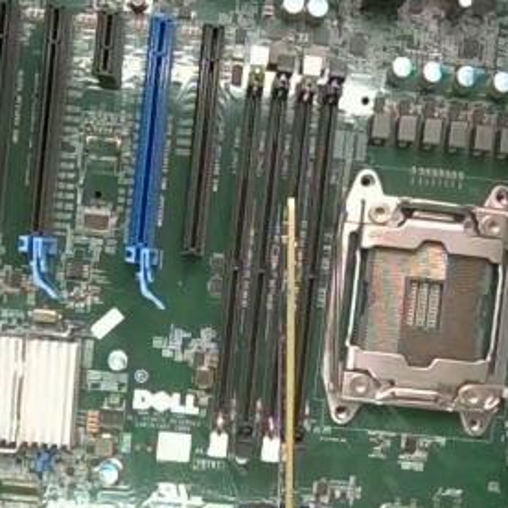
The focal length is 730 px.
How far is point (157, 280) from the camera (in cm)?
29.3
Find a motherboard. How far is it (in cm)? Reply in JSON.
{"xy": [103, 277], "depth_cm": 29.3}
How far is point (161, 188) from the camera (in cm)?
29.1
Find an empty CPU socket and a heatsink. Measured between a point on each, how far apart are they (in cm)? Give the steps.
Empty CPU socket: at (427, 297), depth ≈ 29.6 cm
Heatsink: at (21, 391), depth ≈ 28.8 cm
Gap in the image plane ≈ 16.8 cm
Depth gap = 29.6 - 28.8 = 0.8 cm
Distance = sqrt(gap in the image plane^2 + depth gap^2) = sqrt(16.8^2 + 0.8^2) = 16.8 cm
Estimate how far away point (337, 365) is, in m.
0.296
